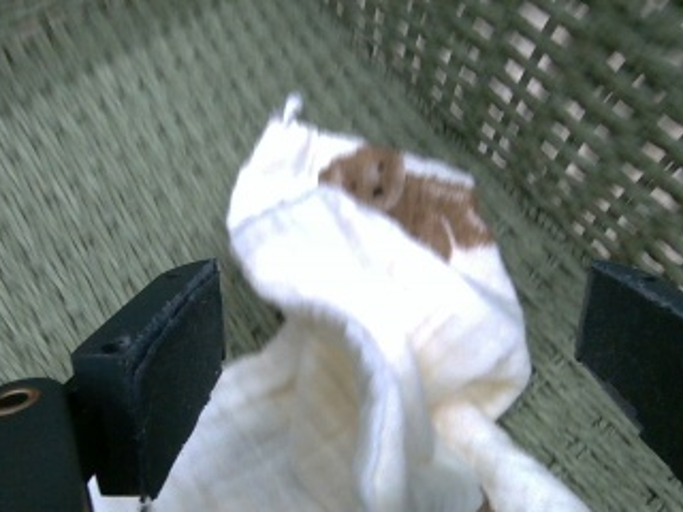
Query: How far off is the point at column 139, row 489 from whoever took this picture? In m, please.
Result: 0.07 metres, roughly.
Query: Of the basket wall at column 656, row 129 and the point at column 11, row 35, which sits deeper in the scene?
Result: Farther: the point at column 11, row 35
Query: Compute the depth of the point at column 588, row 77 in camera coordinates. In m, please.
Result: Somewhere near 0.13 metres.
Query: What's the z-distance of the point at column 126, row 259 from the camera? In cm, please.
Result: Close to 19 centimetres.
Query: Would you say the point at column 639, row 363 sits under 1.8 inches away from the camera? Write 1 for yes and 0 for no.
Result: 0
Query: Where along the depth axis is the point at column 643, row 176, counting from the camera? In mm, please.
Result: Around 133 millimetres.
